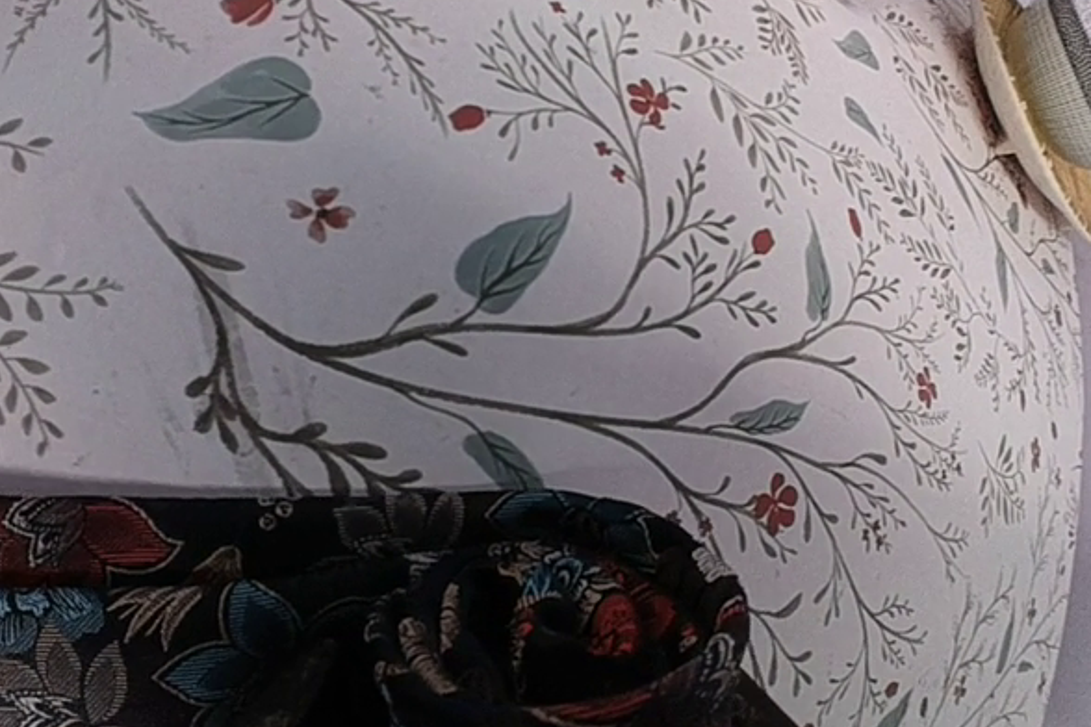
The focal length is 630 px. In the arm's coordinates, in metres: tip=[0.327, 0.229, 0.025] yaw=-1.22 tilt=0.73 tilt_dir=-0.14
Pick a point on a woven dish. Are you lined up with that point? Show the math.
Woven dish: pixel (999, 75)
Where the gripper would land, going straight down: (507, 662)
Offset right in the image ~ 0.261 m
Offset up in the image ~ 0.196 m
Image right, in the arm's axes = (cos(yaw), sin(yaw)) = (cos(-1.22), sin(-1.22)) = (0.344, -0.939)
Image up, in the arm's axes = (-sin(yaw), cos(yaw)) = (0.939, 0.344)
Move = offset right * image right + offset up * image up = 0.261 * (0.344, -0.939) + 0.196 * (0.939, 0.344) = (0.274, -0.178) m
Target = tip + move = (0.327, 0.229) + (0.274, -0.178) = (0.601, 0.051) m
Distance to move = sqrt(0.274**2 + (-0.178)**2) = 0.327 m
Lined up (within 0.02 m)? 0.327 >= 0.02, so no
